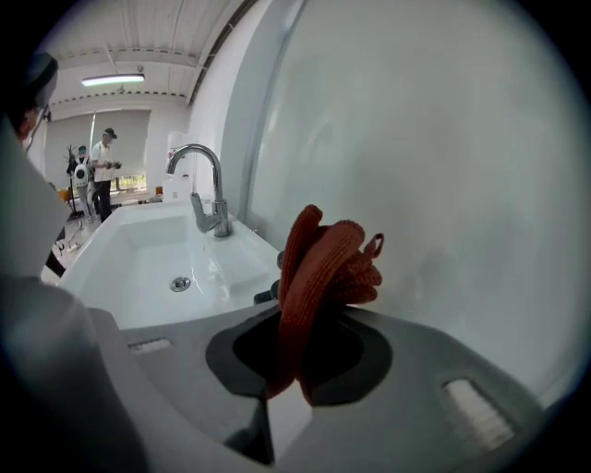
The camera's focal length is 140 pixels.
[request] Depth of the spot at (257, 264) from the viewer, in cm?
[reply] That's 31.6 centimetres.
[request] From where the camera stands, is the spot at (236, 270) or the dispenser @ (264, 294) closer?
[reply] The dispenser @ (264, 294), it seems.
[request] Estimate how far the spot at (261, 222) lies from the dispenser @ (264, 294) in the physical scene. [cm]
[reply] Estimated: 48.1 centimetres.
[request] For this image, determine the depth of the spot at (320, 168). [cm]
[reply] It's about 37.3 centimetres away.
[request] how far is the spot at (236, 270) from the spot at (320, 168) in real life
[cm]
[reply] About 34.7 centimetres apart.
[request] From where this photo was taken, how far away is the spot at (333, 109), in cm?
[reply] I'd say 30.8 centimetres.
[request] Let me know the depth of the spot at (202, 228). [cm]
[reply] 32.0 centimetres.
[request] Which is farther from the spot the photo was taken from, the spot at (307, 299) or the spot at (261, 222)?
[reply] That's the spot at (261, 222).
